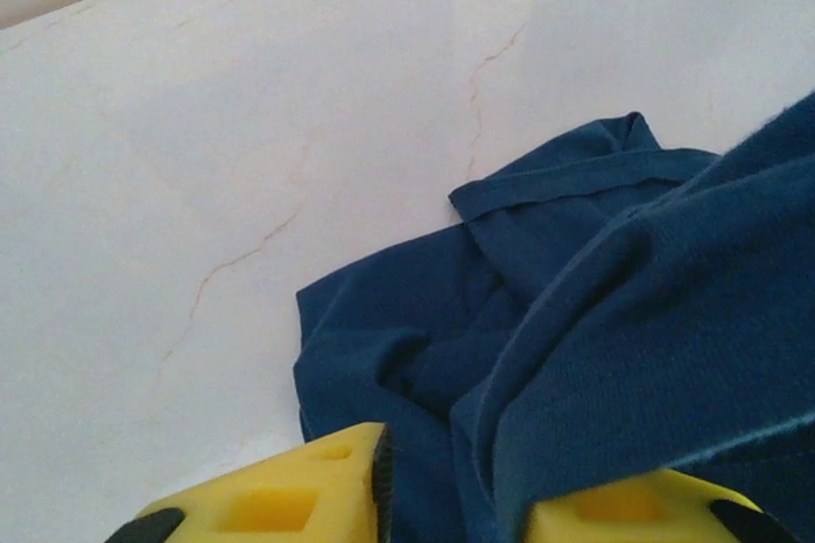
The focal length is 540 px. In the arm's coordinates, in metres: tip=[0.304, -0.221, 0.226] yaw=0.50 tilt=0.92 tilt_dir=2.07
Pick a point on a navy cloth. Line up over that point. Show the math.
Navy cloth: at (635, 309)
Spot straight below the gripper: (447, 497)
Error right in the picture ~ 0.025 m
Error up in the picture ~ 0.013 m
Picture right, in the arm's axes = (cos(yaw), sin(yaw)) = (cos(0.50), sin(0.50)) = (0.878, 0.479)
Picture up, in the arm's axes = (-sin(yaw), cos(yaw)) = (-0.479, 0.878)
Move = error right * picture right + error up * picture up = 0.025 * (0.878, 0.479) + 0.013 * (-0.479, 0.878) = (0.016, 0.023) m
Goal = tip + move = (0.304, -0.221) + (0.016, 0.023) = (0.320, -0.198) m
Length of the move = sqrt(0.016**2 + 0.023**2) = 0.028 m
Lined up before moving (within 0.02 m)? 0.028 >= 0.02, so no
